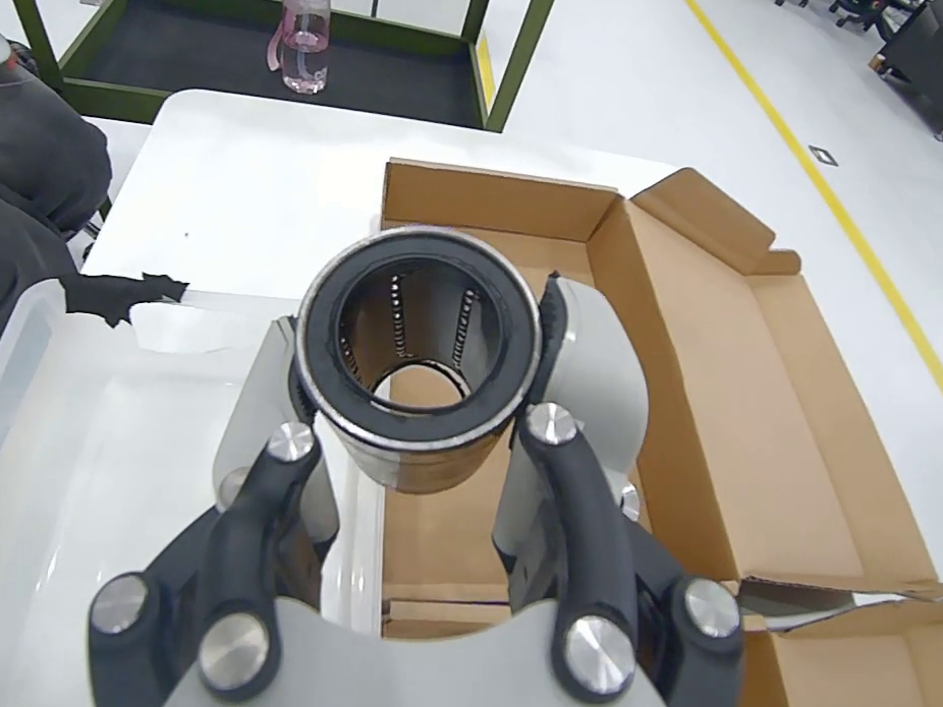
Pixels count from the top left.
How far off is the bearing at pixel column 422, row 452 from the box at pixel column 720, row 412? Roughly 12.7 in.
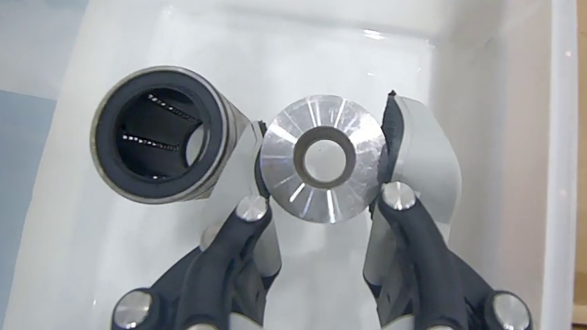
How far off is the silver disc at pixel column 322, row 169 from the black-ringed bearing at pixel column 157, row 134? Roughly 3.3 in.
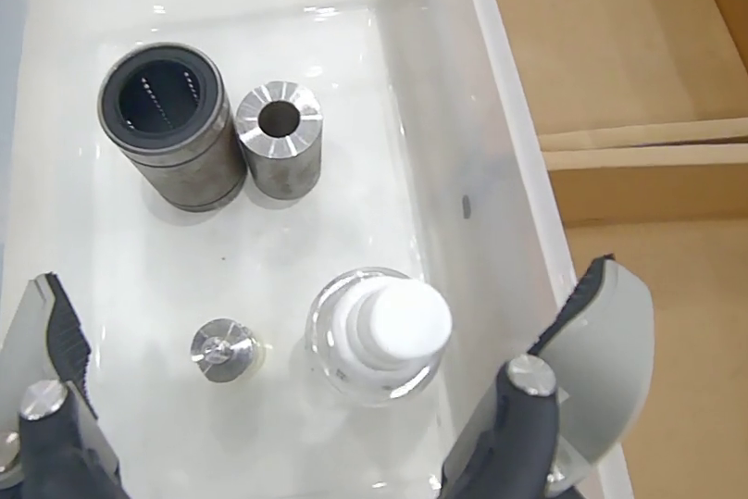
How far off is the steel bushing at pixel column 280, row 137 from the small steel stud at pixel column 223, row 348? Roughly 3.9 in.
